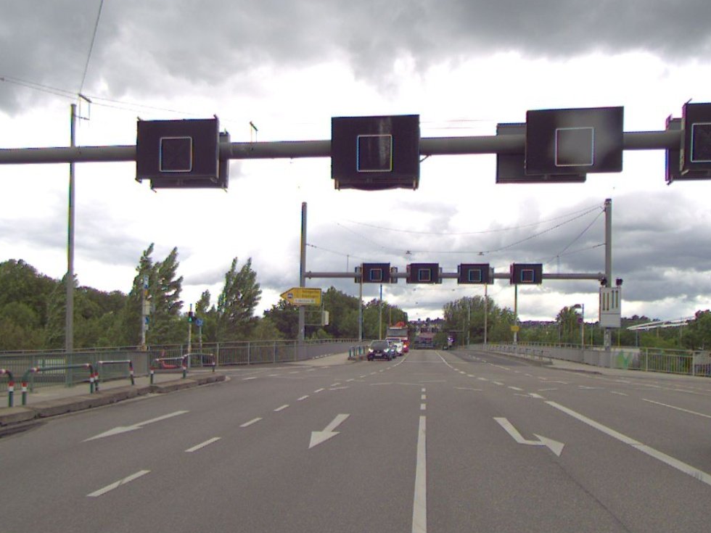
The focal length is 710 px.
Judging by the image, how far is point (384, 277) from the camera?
155ft

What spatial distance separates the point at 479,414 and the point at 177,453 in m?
7.19

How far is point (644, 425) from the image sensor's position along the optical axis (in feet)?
45.0

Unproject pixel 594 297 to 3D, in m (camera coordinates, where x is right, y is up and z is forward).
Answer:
(14.70, -1.92, 45.62)

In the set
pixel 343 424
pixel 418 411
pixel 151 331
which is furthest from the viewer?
pixel 151 331

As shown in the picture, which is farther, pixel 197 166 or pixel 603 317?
pixel 603 317

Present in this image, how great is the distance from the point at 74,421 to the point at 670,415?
1226cm

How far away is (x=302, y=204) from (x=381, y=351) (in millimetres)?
12423

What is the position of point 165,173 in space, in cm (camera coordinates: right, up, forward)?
(-410, 192, 1526)

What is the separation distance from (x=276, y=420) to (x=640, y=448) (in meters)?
6.18

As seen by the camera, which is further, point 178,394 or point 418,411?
point 178,394

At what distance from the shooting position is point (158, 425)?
12.4m

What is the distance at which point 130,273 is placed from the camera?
49101 millimetres

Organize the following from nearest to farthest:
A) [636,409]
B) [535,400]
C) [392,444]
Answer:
[392,444]
[636,409]
[535,400]

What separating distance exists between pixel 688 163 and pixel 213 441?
10294 millimetres

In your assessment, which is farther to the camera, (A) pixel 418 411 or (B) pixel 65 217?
(B) pixel 65 217

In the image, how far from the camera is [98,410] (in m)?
14.8

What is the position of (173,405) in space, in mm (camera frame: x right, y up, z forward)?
(-4218, -3069, 16060)

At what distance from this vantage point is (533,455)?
9.52 meters

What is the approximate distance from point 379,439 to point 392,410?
4313 mm

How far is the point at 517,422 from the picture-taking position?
521 inches

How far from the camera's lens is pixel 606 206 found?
4666 cm

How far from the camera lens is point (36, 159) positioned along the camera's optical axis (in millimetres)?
16108
